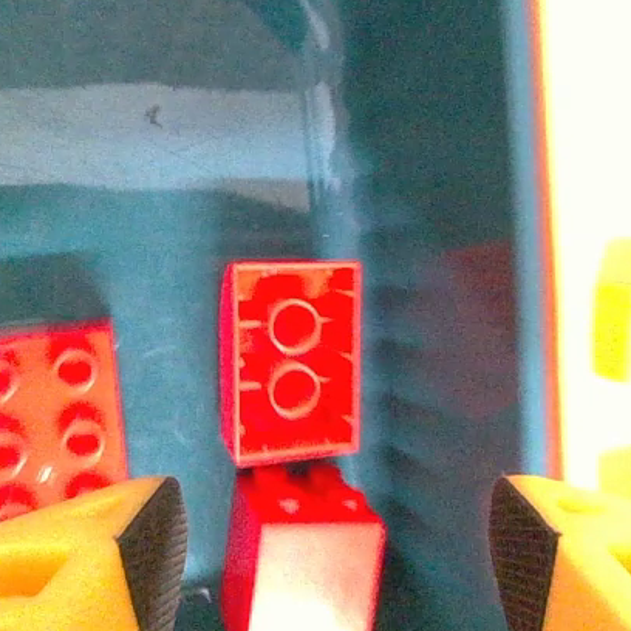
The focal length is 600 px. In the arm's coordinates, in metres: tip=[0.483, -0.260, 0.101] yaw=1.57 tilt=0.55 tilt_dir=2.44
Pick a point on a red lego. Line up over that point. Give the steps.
Red lego: at (300, 563)
Going straight down, the gripper lands at: (255, 419)
Error right in the image: about 0.008 m
Error up in the image: about -0.034 m
Image right, in the arm's axes = (cos(yaw), sin(yaw)) = (cos(1.57), sin(1.57)) = (0.001, 1.000)
Image up, in the arm's axes = (-sin(yaw), cos(yaw)) = (-1.000, 0.001)
Move = error right * image right + error up * image up = 0.008 * (0.001, 1.000) + (-0.034) * (-1.000, 0.001) = (0.034, 0.008) m
Goal = tip + move = (0.483, -0.260) + (0.034, 0.008) = (0.517, -0.252) m
Distance to move = sqrt(0.034^2 + 0.008^2) = 0.035 m
Lined up before the move (within 0.02 m)? 0.035 >= 0.02, so no
